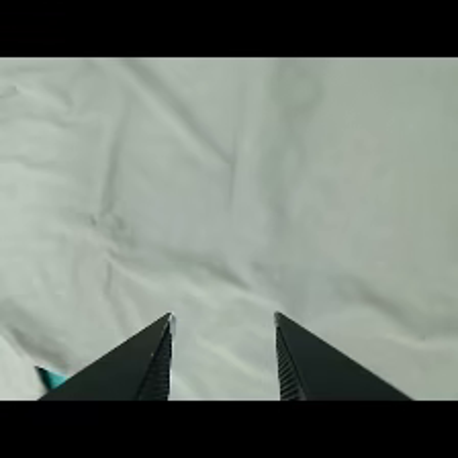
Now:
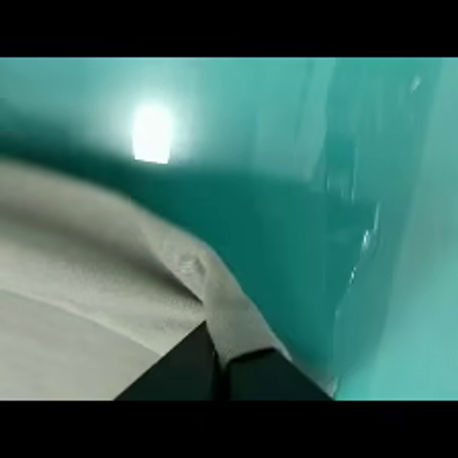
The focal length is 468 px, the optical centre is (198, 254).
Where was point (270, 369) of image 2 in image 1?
on the gripper
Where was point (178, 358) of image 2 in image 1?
on the gripper
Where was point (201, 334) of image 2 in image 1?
on the gripper
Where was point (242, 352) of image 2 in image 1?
on the gripper
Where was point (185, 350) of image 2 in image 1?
on the gripper
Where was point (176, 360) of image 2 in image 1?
on the gripper
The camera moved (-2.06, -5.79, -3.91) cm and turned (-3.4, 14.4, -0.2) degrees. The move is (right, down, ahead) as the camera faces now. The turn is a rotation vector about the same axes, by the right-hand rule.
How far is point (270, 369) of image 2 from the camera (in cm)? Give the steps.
Same point in image 1: it moves with the camera, so can't triangulate
Depth by eye ≈ 12.0 cm
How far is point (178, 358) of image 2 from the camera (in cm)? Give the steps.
Same point in image 1: it moves with the camera, so can't triangulate
Depth by eye ≈ 12.7 cm
